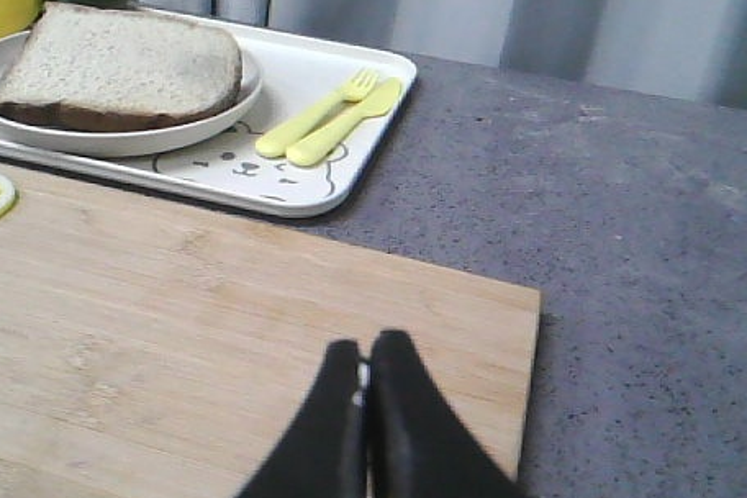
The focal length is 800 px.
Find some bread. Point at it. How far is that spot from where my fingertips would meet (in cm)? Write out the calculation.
Where the fingertips would meet: pixel (382, 397), depth ≈ 11.7 cm
Bread: pixel (95, 71), depth ≈ 50.7 cm
Ahead = object depth − fingertip depth = 50.7 − 11.7 = 39.0 cm
Right of the fingertips ≈ -16.9 cm
Down from the fingertips ≈ -9.8 cm
Distance = √(ahead² + right² + down²) = √(39.0² + (-16.9)² + (-9.8)²) = 43.6 cm
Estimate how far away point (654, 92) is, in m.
0.72
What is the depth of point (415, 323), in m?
0.36
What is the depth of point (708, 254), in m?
0.47
